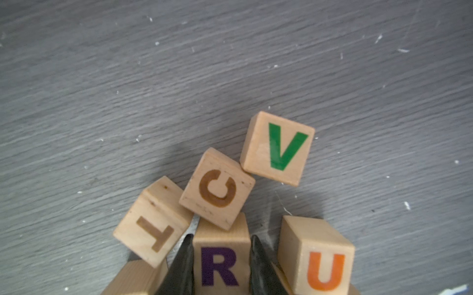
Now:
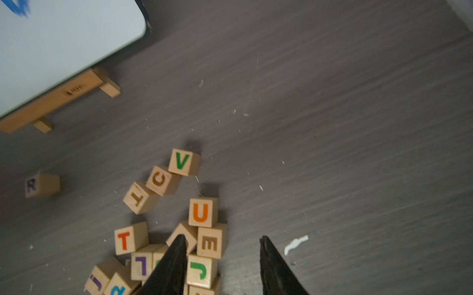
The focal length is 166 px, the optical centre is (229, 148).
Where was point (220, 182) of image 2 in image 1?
[330, 190]
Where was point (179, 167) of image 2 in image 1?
[278, 162]
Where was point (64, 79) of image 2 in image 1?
out of view
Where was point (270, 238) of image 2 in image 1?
[407, 288]
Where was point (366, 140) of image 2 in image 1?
out of view
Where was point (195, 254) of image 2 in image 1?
out of view
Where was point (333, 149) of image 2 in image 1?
out of view
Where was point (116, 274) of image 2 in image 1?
out of view
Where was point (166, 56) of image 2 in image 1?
out of view
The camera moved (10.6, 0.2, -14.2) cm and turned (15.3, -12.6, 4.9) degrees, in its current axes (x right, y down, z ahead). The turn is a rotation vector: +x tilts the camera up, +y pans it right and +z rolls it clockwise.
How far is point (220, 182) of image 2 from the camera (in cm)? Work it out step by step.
Same point in image 1: (330, 190)
Lens distortion: small
Without the rotation = (330, 190) rotated by (-15.3, 12.6, -4.9) degrees = (414, 243)
Parallax in x = 414 - 220 = 194 px
Pixels from centre = 414 - 229 = 185 px
Depth = (focal length * move right - pixels from centre * move ahead) / parallax = (166 * 10.6 - 185 * (-14.2)) / 194 = (1759.6 - (-2627)) / 194 = 4386.6 / 194 = 22.6 cm
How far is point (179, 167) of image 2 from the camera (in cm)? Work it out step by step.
Same point in image 1: (278, 162)
Lens distortion: small
Without the rotation = (278, 162) rotated by (-15.3, 12.6, -4.9) degrees = (329, 206)
Parallax in x = 329 - 179 = 150 px
Pixels from centre = 329 - 229 = 100 px
Depth = (focal length * move right - pixels from centre * move ahead) / parallax = (166 * 10.6 - 100 * (-14.2)) / 150 = (1759.6 - (-1420)) / 150 = 3179.6 / 150 = 21.2 cm
